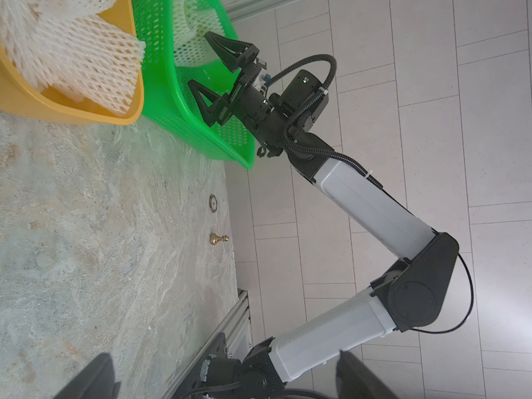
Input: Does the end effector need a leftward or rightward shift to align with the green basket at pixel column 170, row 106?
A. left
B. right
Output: A
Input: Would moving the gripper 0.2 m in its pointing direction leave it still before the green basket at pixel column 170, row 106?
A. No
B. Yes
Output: B
